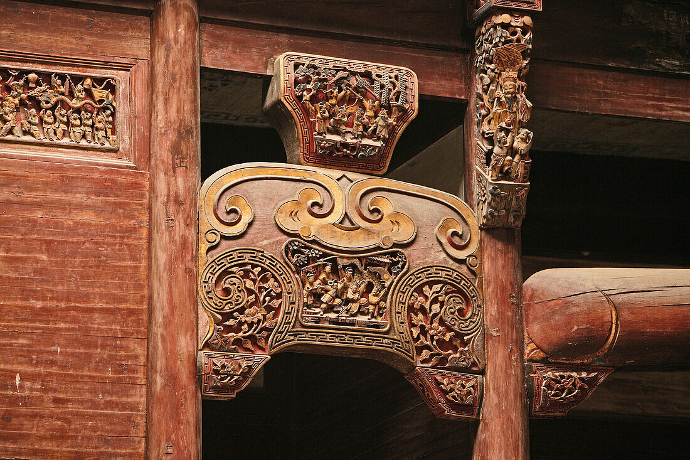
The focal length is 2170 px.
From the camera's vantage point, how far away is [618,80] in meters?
13.2

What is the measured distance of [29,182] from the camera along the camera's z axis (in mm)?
10789

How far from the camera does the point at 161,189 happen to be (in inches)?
435

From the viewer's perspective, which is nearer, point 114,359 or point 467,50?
point 114,359

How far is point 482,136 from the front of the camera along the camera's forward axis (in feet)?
40.3

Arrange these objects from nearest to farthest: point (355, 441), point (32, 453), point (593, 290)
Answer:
point (32, 453) → point (593, 290) → point (355, 441)

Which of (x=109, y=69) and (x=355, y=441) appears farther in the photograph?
(x=355, y=441)

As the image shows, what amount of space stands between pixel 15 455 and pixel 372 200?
2691 millimetres

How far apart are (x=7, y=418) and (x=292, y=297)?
5.82 ft

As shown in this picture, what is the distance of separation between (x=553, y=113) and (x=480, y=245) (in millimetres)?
2601

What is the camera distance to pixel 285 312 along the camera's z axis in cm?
1117

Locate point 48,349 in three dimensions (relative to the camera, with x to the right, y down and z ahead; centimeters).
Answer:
(-143, 58, 1046)

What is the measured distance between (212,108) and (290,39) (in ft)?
8.54

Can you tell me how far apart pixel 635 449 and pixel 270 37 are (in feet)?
18.6

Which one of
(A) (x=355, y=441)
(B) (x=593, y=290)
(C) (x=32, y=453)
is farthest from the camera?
(A) (x=355, y=441)

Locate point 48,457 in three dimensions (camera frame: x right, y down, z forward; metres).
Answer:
(-1.39, 1.07, 10.18)

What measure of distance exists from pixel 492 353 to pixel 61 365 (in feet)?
8.54

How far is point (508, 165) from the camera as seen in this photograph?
12.1 meters

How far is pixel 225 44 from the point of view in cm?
1178

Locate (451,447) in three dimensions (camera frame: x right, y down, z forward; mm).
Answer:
(619, 1261, 12594)

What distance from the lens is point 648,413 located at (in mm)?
16125

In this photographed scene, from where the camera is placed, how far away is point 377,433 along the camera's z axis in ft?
46.1

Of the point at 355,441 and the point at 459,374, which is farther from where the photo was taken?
the point at 355,441
